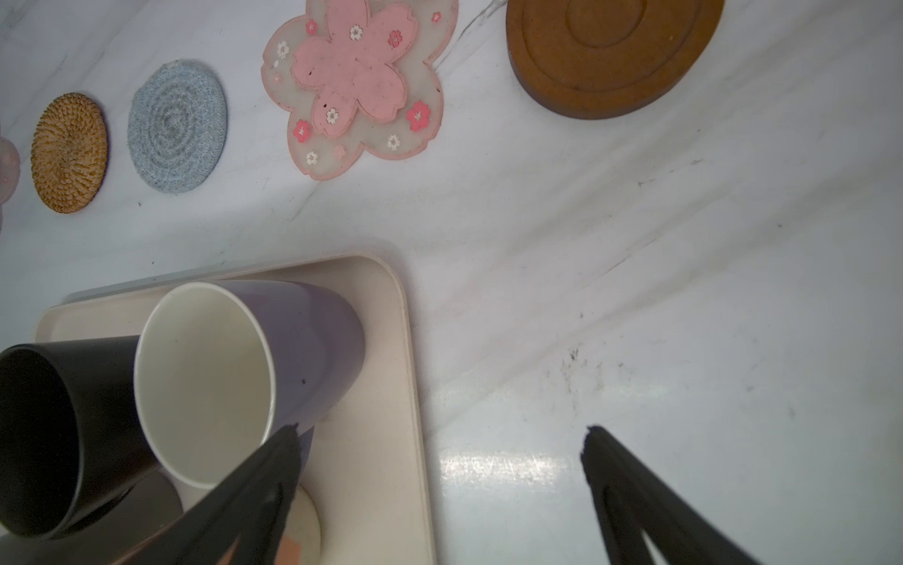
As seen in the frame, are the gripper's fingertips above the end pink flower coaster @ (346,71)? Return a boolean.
False.

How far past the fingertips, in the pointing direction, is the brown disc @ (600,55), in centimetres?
14.3 cm forward.

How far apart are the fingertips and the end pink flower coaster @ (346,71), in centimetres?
About 23.3 cm.

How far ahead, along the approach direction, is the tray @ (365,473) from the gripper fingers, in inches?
That'd be 2.8 in.

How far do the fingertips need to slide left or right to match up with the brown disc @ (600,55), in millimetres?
Probably 92 mm to the right.

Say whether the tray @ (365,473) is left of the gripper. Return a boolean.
true

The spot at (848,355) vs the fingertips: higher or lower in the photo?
In the photo, the spot at (848,355) appears higher than the fingertips.

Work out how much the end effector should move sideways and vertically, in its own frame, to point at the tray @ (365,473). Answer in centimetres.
It's 4.9 cm to the left and 12.7 cm down.

